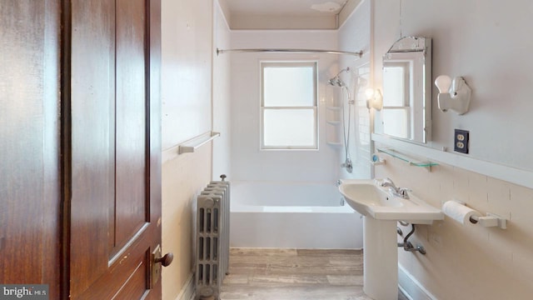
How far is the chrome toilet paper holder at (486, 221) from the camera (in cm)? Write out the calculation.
Opposite edges: (469, 218), (507, 222)
Real size ≈ 17.1 cm
Size in the image = √((507 - 469)² + (222 - 218)²) = 38 px
Focal length ≈ 300 px
Depth = focal length × real size / size in the image = 300 × 17.1 / 38 = 135.0 cm
